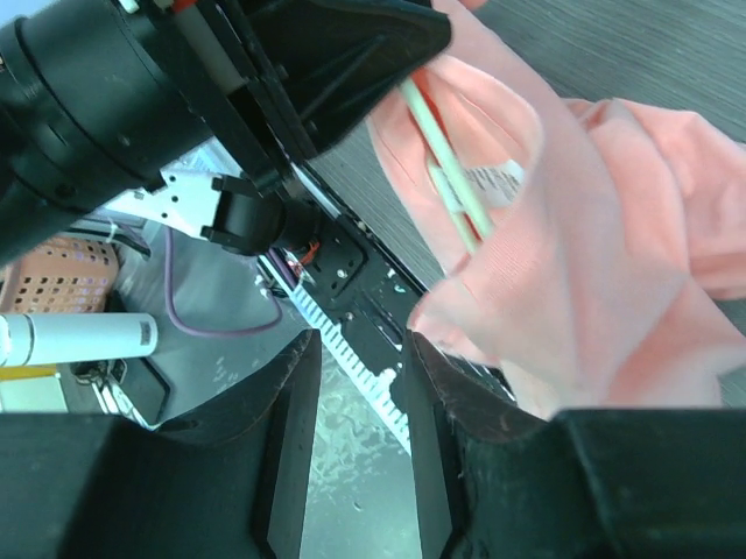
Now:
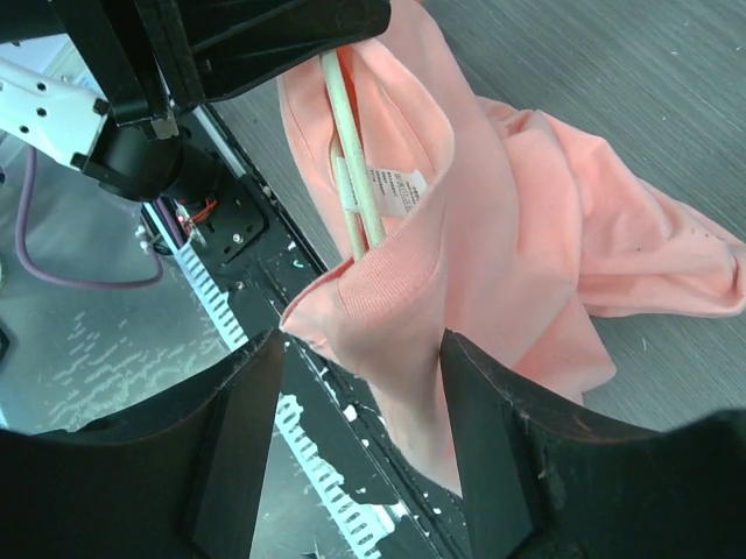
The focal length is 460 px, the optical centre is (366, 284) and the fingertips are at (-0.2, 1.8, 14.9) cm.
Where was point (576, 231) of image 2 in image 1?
[675, 214]
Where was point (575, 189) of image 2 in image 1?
[669, 170]
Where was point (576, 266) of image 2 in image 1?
[680, 251]
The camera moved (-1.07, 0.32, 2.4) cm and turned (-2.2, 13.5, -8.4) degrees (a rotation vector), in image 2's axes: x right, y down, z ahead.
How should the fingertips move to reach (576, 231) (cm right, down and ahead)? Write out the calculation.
Match in image 1: (675, 214)
Lens distortion: small, but there's too little parallax to triangulate reliably
Depth by eye ≈ 32.5 cm
Right of the camera ≈ 15.0 cm
Down from the camera ≈ -3.8 cm
Offset = (right, down, depth) − fingertips = (15.0, -3.8, 32.5) − (-0.2, 1.8, 14.9) = (15.2, -5.6, 17.6) cm
Is that point where the fingertips would close? no
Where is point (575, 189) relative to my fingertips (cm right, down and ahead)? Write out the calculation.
Match in image 1: (669, 170)
Lens distortion: small, but there's too little parallax to triangulate reliably
Depth by eye ≈ 33.4 cm
Right of the camera ≈ 15.3 cm
Down from the camera ≈ -7.0 cm
Offset = (right, down, depth) − fingertips = (15.3, -7.0, 33.4) − (-0.2, 1.8, 14.9) = (15.5, -8.8, 18.5) cm
Is that point where the fingertips would close? no
